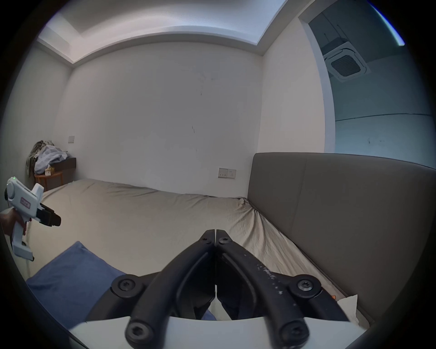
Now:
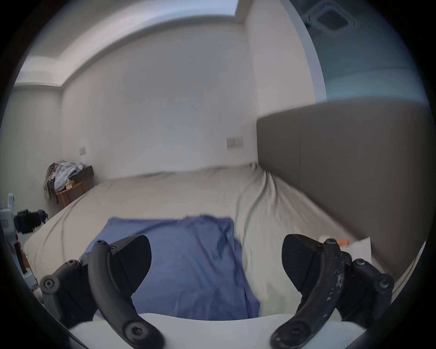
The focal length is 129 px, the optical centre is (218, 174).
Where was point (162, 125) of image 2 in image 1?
[155, 137]
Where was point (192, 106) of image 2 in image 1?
[191, 126]
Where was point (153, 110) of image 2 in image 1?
[151, 119]
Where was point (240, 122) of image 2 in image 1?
[236, 153]
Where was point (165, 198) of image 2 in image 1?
[141, 222]
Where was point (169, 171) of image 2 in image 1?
[152, 188]
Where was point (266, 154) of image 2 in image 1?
[258, 192]
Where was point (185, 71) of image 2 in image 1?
[193, 87]
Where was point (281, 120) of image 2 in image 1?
[282, 162]
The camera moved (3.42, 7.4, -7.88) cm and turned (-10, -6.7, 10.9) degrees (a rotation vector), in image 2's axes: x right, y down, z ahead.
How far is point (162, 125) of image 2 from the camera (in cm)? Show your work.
Same point in image 1: (155, 137)
Lens distortion: too large to triangulate
Estimated depth ≈ 122.5 cm
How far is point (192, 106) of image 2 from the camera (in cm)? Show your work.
Same point in image 1: (191, 126)
Lens distortion: too large to triangulate
Estimated depth ≈ 119.8 cm
